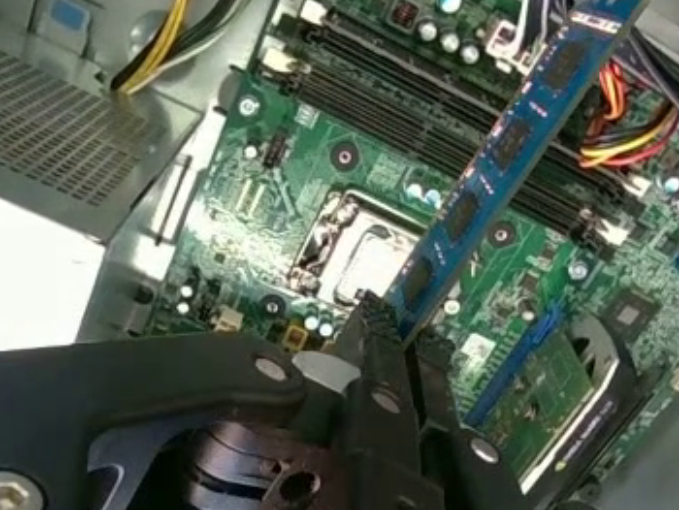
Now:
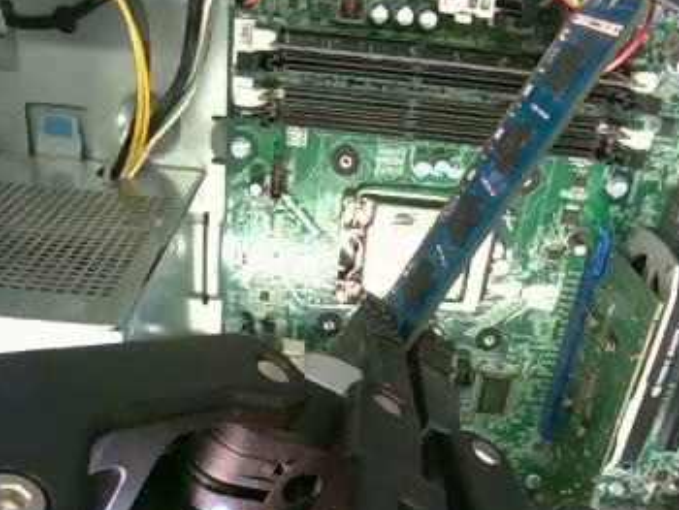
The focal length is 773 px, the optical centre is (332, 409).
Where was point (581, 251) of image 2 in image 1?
[528, 316]
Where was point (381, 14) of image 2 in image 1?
[429, 32]
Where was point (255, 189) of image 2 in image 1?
[250, 151]
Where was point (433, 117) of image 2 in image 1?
[441, 146]
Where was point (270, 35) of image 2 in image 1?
[321, 10]
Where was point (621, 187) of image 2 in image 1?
[581, 271]
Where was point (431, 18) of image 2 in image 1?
[473, 54]
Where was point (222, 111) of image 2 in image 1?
[242, 63]
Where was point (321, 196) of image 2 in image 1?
[308, 181]
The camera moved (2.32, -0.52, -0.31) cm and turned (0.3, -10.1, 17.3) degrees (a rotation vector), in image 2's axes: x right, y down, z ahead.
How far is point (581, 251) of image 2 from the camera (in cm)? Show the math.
Same point in image 1: (528, 316)
Lens distortion: small
Corrected for the turn = (528, 316) rotated by (-0.3, 10.1, -17.3) degrees = (640, 236)
Disparity in x = 640 - 581 = 59 px
Pixels from centre = 640 - 332 = 308 px
Depth = (focal length · move right - pixels from centre · move ahead) / disparity = (773 · 2.32 - 308 · (-0.31)) / 59 = (1793.36 - (-95.48)) / 59 = 1888.84 / 59 = 32.0 cm
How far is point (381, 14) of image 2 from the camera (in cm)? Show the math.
Same point in image 1: (429, 32)
Lens distortion: small
Corrected for the turn = (429, 32) rotated by (-0.3, 10.1, -17.3) degrees = (448, -5)
Disparity in x = 448 - 381 = 67 px
Pixels from centre = 448 - 332 = 116 px
Depth = (focal length · move right - pixels from centre · move ahead) / disparity = (773 · 2.32 - 116 · (-0.31)) / 67 = (1793.36 - (-35.96)) / 67 = 1829.32 / 67 = 27.3 cm
